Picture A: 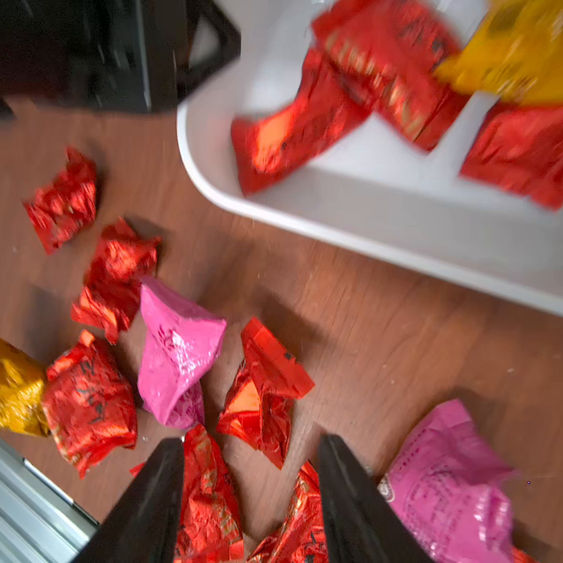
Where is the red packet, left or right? Left
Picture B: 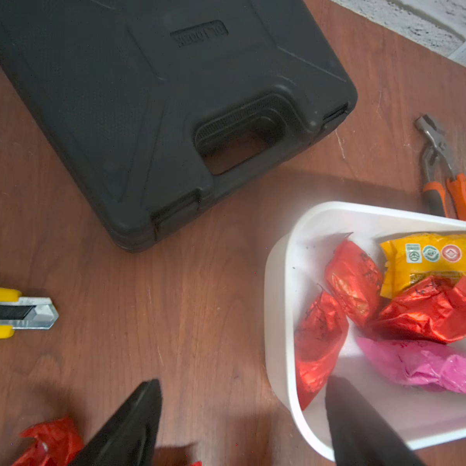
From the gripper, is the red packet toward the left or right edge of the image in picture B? Right
